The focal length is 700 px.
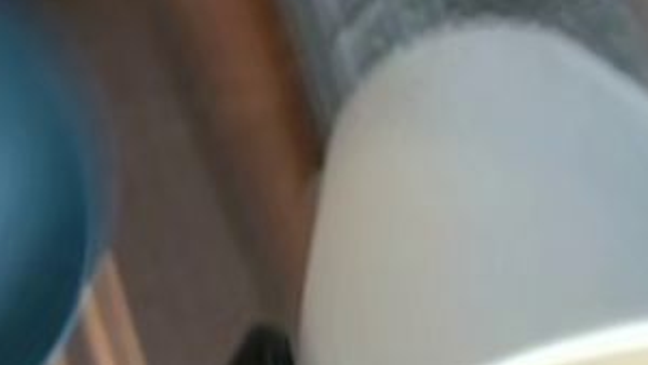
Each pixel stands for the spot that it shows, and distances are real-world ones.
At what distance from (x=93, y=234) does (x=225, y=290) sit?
11.7 centimetres

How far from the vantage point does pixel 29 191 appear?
11.45 inches

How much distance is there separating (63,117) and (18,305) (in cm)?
7.6

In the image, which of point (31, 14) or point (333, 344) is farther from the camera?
point (31, 14)

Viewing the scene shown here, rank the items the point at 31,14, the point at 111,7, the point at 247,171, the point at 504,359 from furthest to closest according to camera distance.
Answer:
1. the point at 247,171
2. the point at 111,7
3. the point at 31,14
4. the point at 504,359

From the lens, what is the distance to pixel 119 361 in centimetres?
33.1

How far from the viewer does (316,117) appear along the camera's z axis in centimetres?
43.1

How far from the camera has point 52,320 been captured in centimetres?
26.2

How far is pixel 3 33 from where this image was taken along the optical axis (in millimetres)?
275

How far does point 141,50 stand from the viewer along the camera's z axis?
37.6 cm

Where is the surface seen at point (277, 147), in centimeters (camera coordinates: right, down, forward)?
(-2.9, -2.2, 43.3)

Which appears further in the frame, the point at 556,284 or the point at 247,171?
the point at 247,171

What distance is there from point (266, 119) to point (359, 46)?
0.07 meters

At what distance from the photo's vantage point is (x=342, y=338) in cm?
7.5

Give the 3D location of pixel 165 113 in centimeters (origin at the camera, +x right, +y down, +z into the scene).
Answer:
(-8.7, -3.8, 37.9)

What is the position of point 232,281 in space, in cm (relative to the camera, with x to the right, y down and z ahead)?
(-5.0, 5.3, 38.6)

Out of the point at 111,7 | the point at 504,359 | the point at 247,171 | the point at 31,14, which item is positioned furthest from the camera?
the point at 247,171

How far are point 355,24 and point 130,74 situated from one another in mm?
132

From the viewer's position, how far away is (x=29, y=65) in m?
0.28

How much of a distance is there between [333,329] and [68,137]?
23.5 centimetres

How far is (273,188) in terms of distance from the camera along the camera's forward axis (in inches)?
16.68

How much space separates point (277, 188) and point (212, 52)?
91 millimetres

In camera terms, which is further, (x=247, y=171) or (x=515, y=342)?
(x=247, y=171)
